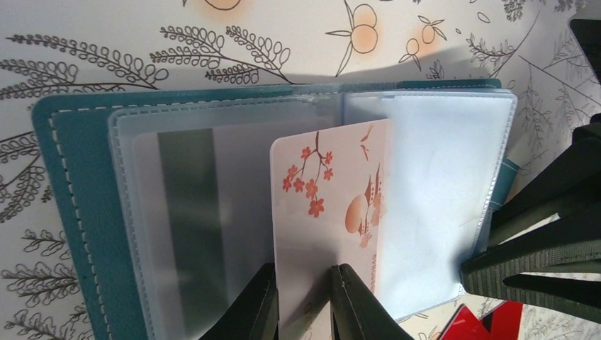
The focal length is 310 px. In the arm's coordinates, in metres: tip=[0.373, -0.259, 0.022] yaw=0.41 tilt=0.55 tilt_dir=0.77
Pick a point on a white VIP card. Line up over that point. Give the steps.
White VIP card: pixel (328, 162)
Where the gripper would land: (307, 280)
Gap right in the picture ~ 0.006 m
Gap up in the picture ~ 0.038 m
Picture right, in the arm's axes = (cos(yaw), sin(yaw)) = (cos(0.41), sin(0.41)) = (0.917, 0.399)
Picture up, in the arm's axes = (-sin(yaw), cos(yaw)) = (-0.399, 0.917)
Move = gap right * picture right + gap up * picture up = 0.006 * (0.917, 0.399) + 0.038 * (-0.399, 0.917) = (-0.010, 0.037) m
Goal = tip + move = (0.373, -0.259) + (-0.010, 0.037) = (0.363, -0.222) m
Distance to move = sqrt((-0.010)**2 + 0.037**2) = 0.038 m
Lined up before moving (within 0.02 m)? 0.038 >= 0.02, so no
